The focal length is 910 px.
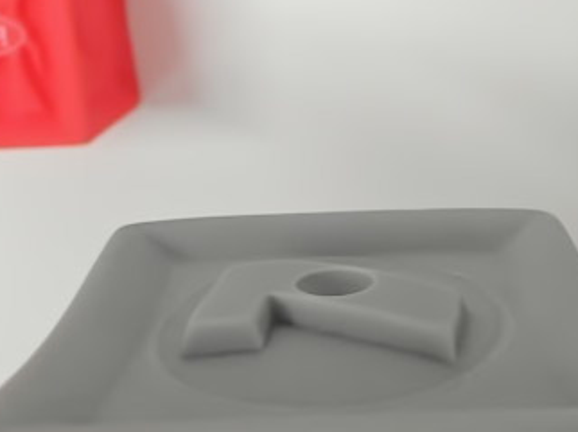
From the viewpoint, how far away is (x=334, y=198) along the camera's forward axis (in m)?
0.267

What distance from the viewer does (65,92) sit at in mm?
211

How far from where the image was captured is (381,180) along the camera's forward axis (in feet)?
0.869

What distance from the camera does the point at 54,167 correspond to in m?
0.271

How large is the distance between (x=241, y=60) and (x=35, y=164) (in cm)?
6.8

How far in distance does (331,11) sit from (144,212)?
80 mm

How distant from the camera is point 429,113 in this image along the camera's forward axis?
258 mm

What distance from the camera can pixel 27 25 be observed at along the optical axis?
0.683ft

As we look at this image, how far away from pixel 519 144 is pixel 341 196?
54 millimetres

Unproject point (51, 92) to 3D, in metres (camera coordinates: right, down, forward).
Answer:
(-0.054, -0.028, 0.212)

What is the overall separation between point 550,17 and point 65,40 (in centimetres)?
12.9

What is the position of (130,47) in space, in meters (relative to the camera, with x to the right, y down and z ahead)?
(-0.044, -0.047, 0.258)

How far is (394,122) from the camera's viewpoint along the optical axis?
0.260 meters

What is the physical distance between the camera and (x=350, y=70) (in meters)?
0.256

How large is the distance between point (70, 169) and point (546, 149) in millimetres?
138

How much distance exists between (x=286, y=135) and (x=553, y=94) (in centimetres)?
7.7

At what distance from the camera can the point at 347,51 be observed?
0.837 feet

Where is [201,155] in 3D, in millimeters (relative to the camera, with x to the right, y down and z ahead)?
(-25, -18, 267)
